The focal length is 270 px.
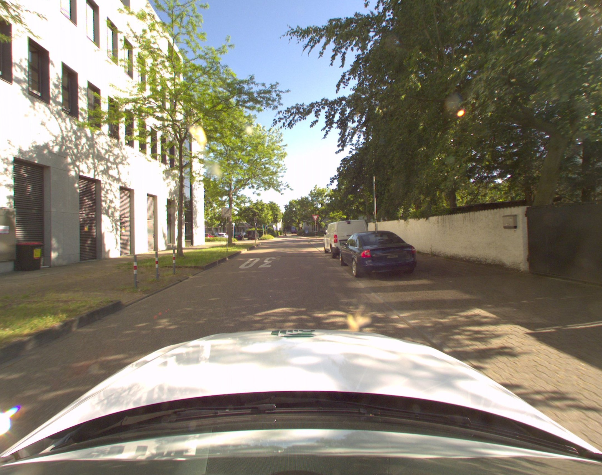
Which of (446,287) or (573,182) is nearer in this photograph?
(446,287)

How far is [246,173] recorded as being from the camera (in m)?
24.7

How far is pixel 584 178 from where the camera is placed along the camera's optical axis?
8898 mm

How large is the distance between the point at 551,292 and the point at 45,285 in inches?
485

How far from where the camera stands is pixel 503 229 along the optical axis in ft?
27.4

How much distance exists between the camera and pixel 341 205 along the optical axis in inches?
1430

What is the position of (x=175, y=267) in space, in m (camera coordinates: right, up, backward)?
(-5.21, -1.23, -11.00)

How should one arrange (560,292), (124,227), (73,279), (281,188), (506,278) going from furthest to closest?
1. (281,188)
2. (124,227)
3. (73,279)
4. (506,278)
5. (560,292)

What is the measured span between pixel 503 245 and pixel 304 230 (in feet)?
201

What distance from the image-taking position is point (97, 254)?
552 inches

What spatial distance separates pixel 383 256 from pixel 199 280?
19.2 feet

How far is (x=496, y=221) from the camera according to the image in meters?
8.58

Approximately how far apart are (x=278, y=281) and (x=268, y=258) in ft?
22.8

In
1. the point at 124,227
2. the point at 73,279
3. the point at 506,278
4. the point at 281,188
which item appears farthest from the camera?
the point at 281,188

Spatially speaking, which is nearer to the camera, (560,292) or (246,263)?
(560,292)

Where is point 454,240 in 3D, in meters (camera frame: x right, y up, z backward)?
(6.02, -0.11, -10.89)

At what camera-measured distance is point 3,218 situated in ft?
29.6

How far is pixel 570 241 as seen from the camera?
254 inches

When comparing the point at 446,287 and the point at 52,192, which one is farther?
the point at 52,192

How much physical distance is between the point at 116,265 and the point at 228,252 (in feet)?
20.7

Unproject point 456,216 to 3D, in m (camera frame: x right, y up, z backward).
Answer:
(5.99, 0.82, -10.64)

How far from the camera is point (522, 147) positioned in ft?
27.9

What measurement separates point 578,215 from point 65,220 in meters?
17.7
